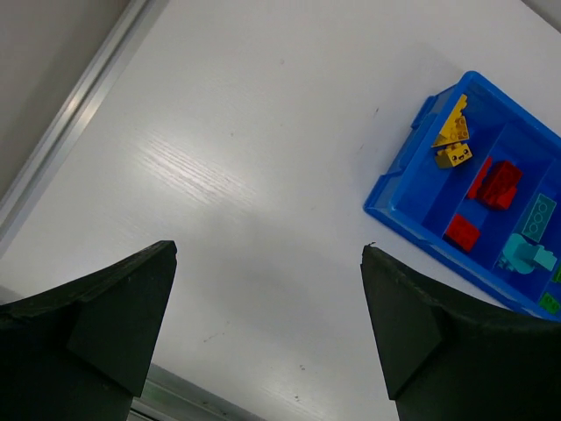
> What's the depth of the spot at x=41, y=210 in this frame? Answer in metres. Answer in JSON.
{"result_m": 0.404}
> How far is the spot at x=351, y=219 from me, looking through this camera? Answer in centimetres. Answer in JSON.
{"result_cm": 46.5}
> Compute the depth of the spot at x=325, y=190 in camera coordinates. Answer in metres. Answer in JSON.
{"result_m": 0.458}
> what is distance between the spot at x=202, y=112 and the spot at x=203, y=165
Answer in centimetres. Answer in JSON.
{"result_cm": 6.6}
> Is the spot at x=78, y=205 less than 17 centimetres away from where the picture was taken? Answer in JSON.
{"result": false}
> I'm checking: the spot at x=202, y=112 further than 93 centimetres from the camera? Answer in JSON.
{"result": false}
